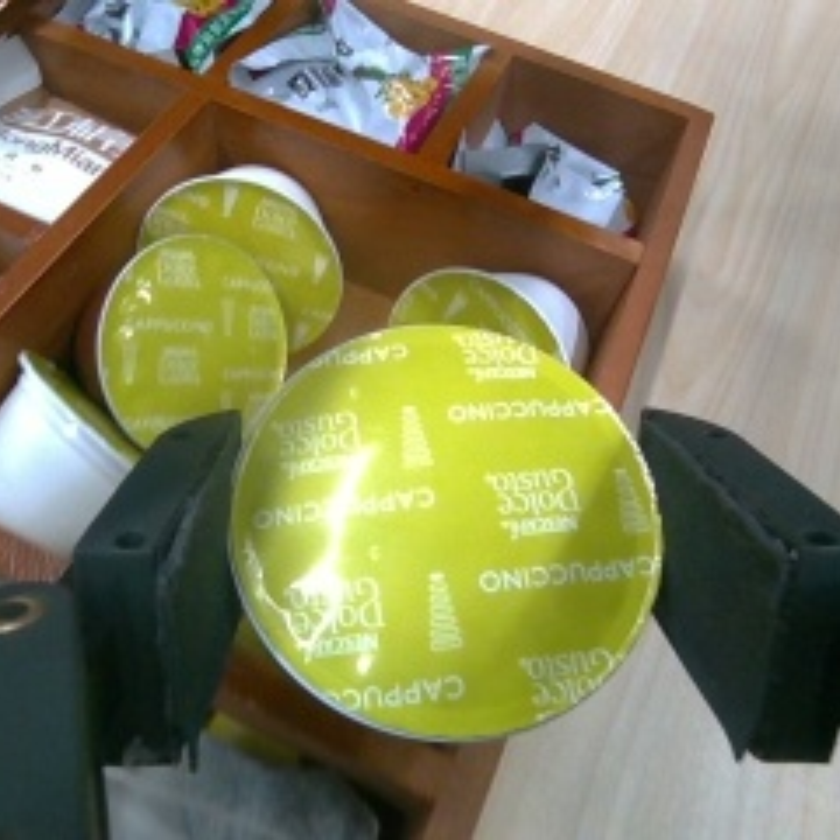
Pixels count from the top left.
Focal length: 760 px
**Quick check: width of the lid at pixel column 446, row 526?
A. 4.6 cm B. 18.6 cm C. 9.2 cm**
A.

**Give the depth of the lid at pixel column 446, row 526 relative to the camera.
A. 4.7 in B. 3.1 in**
B.

